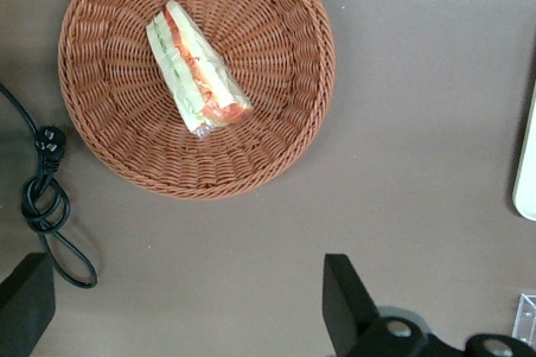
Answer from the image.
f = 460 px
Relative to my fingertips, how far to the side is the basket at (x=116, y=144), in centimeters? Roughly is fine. 11 centimeters to the left
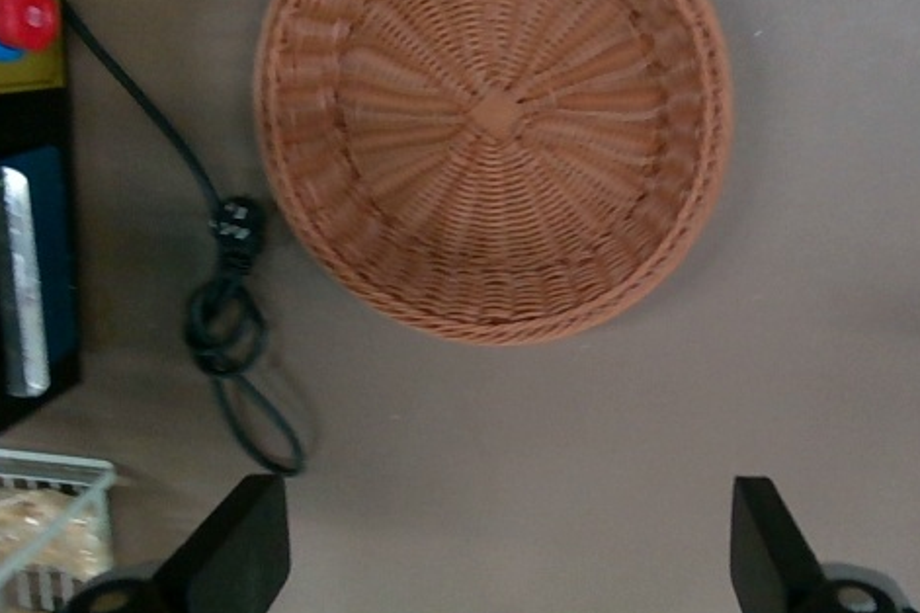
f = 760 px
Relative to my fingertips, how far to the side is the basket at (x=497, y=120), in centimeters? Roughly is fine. 4 centimeters to the left
